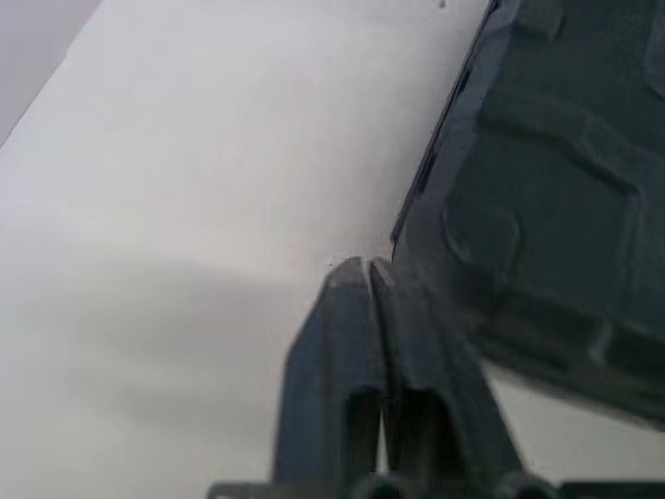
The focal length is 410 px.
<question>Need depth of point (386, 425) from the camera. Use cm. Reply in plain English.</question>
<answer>I'd estimate 6.5 centimeters.</answer>
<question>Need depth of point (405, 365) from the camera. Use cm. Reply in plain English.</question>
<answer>I'd estimate 6.2 centimeters.</answer>
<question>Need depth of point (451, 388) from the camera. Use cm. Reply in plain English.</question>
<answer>I'd estimate 6.1 centimeters.</answer>
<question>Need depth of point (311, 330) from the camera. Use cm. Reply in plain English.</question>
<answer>I'd estimate 6.8 centimeters.</answer>
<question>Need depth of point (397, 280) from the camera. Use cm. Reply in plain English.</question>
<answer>I'd estimate 7.9 centimeters.</answer>
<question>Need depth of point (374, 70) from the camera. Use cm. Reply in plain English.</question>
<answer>I'd estimate 22.3 centimeters.</answer>
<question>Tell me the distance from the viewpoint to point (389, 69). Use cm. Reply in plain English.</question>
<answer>That's 22.4 centimeters.</answer>
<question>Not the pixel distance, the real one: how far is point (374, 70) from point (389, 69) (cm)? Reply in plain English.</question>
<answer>They're about 0.8 centimeters apart.</answer>
